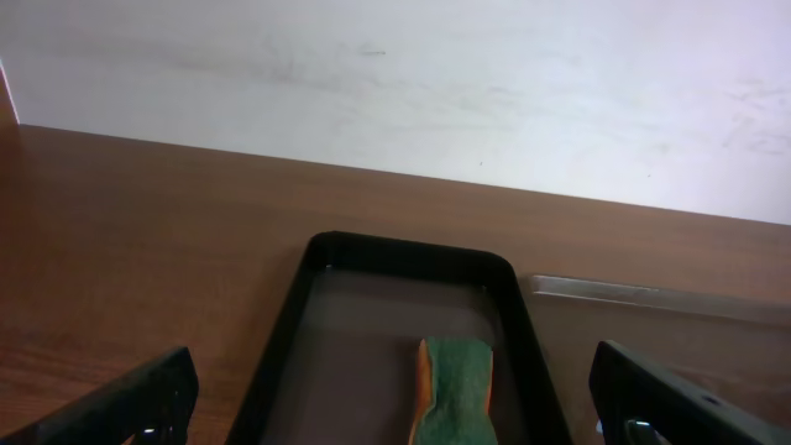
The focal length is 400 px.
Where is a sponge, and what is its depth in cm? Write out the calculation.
Position in the image: (451, 422)
Edge pixels: (417, 391), (490, 391)
Size in pixels = 490 - 417 = 73 px
Real size ≈ 4.8 cm
Depth = focal length * real size / size in pixels = 400 * 4.8 / 73 = 26.3 cm
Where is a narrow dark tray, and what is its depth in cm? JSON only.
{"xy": [330, 393], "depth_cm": 27.4}
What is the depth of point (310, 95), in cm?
57.3
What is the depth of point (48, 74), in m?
0.563
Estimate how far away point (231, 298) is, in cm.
34.3
